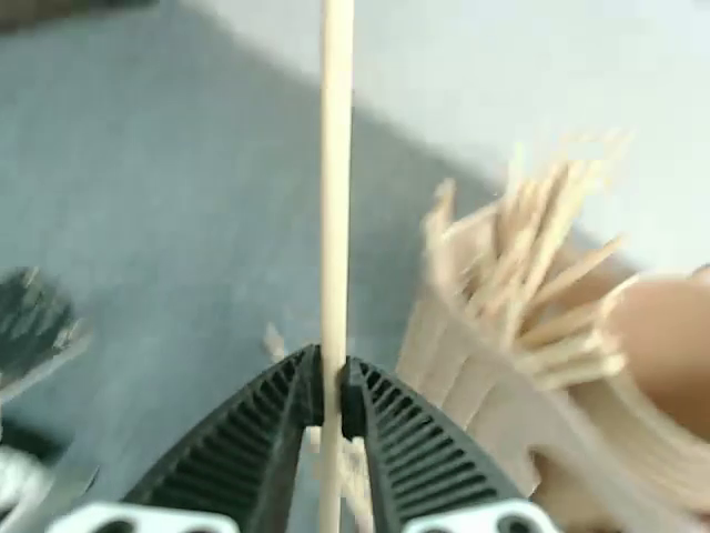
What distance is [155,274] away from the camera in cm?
37.3

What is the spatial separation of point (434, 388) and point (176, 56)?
0.512m

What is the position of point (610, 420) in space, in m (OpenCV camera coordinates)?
(0.077, 0.049, 0.160)

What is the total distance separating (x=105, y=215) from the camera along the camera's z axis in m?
0.402

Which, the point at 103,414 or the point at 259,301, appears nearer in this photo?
the point at 103,414

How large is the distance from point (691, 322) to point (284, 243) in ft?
0.969

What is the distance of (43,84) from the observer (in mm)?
504

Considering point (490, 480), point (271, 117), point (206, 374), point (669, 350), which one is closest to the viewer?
point (490, 480)

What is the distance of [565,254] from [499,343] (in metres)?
0.075

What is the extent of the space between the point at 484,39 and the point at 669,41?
14.4 centimetres

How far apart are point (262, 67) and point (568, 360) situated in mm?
530

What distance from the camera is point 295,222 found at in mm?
430

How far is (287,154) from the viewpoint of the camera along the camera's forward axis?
0.489 m

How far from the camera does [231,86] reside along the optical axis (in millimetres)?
550

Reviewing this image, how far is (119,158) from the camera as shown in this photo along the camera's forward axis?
44.9 cm

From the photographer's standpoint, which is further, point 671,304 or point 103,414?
point 103,414

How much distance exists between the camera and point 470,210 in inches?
18.70

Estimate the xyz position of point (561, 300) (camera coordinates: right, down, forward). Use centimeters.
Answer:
(9.6, 1.6, 24.8)

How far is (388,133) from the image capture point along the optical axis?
53.6 centimetres

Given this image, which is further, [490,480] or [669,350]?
[669,350]

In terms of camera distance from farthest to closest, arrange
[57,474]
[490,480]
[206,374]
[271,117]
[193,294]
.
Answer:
1. [271,117]
2. [193,294]
3. [206,374]
4. [57,474]
5. [490,480]

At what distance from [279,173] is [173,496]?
413mm

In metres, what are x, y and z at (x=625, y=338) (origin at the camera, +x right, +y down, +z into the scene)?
(0.105, 0.029, 0.206)
